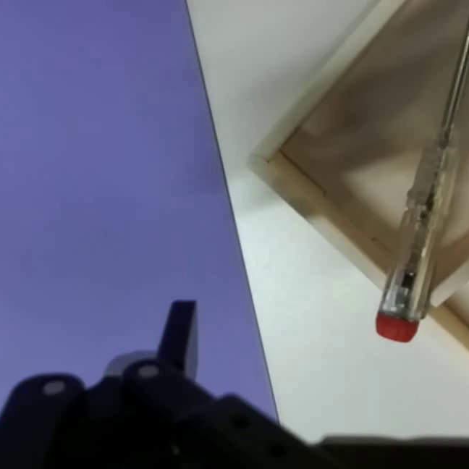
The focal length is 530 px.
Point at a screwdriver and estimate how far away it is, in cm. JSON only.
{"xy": [405, 294], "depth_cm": 19.7}
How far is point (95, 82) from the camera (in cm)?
22.6
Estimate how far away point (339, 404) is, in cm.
25.9
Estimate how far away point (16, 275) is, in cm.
26.5
